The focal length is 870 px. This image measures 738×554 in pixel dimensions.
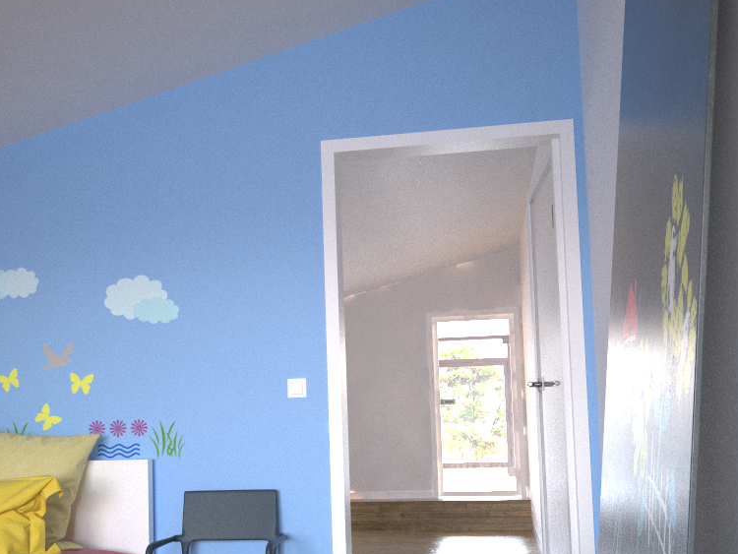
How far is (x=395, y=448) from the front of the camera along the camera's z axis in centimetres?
995

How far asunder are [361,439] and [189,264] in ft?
21.6

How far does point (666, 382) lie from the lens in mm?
1453

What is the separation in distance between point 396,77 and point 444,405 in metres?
6.70

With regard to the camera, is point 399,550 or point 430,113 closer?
point 430,113

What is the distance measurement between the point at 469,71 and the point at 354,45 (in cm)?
50

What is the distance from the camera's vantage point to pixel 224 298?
371 cm

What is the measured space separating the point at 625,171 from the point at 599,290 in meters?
1.21

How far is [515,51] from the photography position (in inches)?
146

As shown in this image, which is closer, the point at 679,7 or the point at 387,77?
the point at 679,7

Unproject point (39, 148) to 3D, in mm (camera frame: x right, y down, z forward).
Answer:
(-1484, -580, 3927)

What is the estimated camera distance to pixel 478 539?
330 inches

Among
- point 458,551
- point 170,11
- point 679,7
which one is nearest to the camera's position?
point 679,7

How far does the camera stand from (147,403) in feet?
12.1

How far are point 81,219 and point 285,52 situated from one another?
3.80ft

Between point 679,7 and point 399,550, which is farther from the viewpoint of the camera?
point 399,550

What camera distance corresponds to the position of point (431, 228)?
797 centimetres

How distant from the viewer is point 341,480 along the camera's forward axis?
11.5ft

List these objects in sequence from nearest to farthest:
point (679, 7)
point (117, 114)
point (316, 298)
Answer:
point (679, 7) < point (316, 298) < point (117, 114)

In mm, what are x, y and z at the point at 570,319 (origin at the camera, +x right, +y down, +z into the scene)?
(795, 170, 3490)

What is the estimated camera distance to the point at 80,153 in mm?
3897

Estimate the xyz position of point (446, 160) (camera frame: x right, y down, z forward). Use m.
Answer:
(0.52, -0.78, 6.07)

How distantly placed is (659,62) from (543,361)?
2.58 meters
